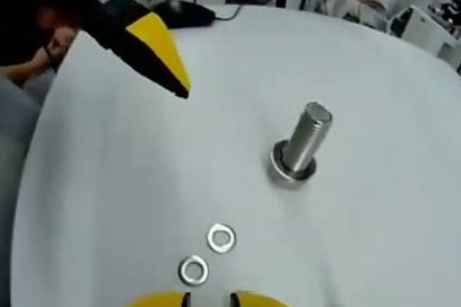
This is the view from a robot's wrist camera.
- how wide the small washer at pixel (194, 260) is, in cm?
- 1.9 cm
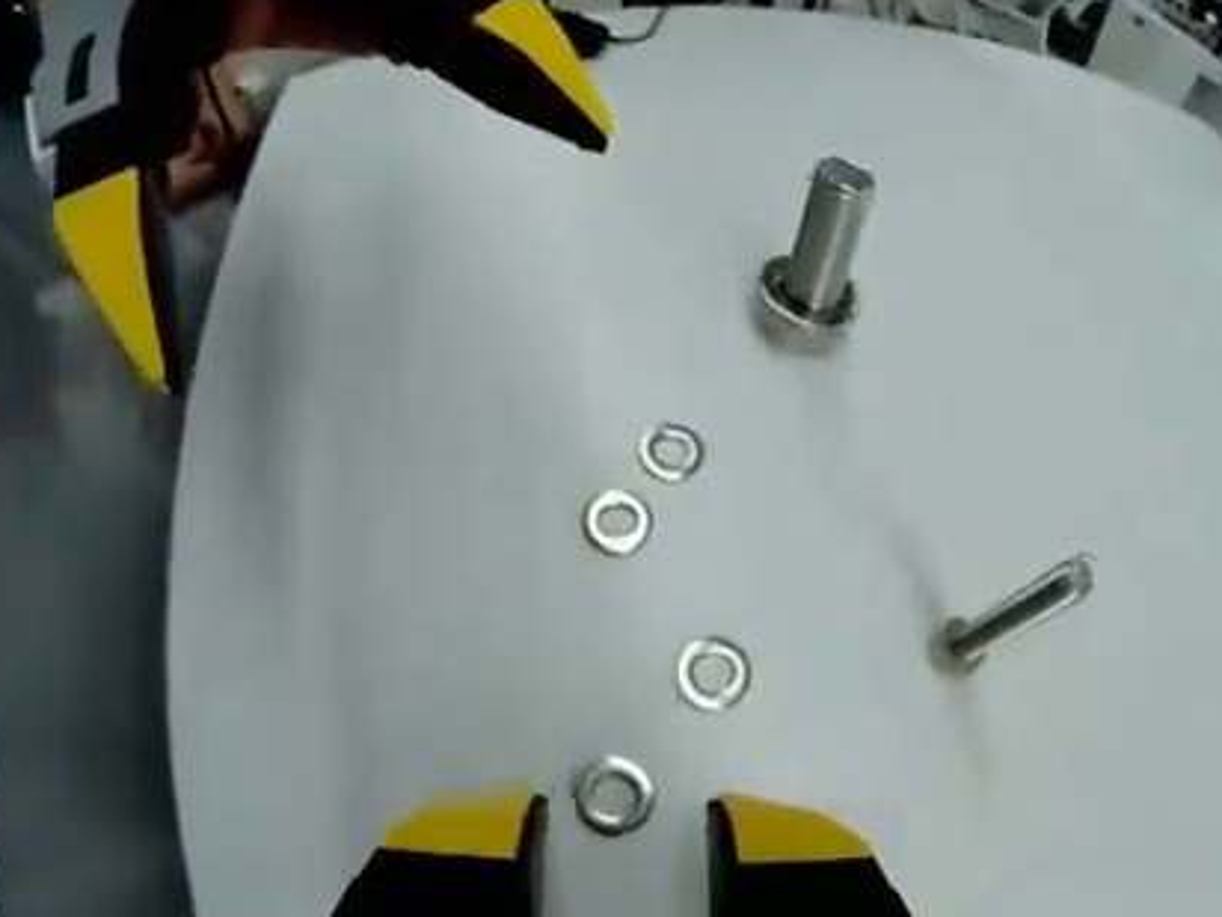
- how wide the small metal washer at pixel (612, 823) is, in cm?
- 2.0 cm
